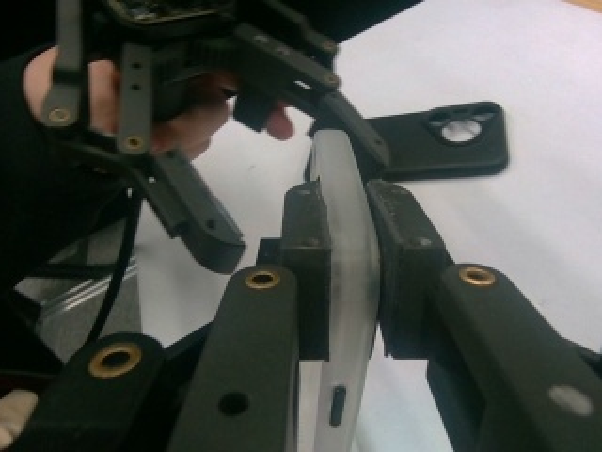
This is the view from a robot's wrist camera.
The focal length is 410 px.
- the spot at (405, 159) z-depth: 32.8 centimeters
- line length the spot at (196, 142) to the spot at (471, 102): 26.4 centimeters
- depth order the spot at (333, 364) vs the spot at (471, 102) - farther: The spot at (471, 102)
- the spot at (241, 144) vs the spot at (533, 129) farther: The spot at (241, 144)
- point-to-point distance the spot at (405, 159)–the spot at (533, 129): 10.3 centimeters
- depth of the spot at (508, 98): 34.7 centimeters
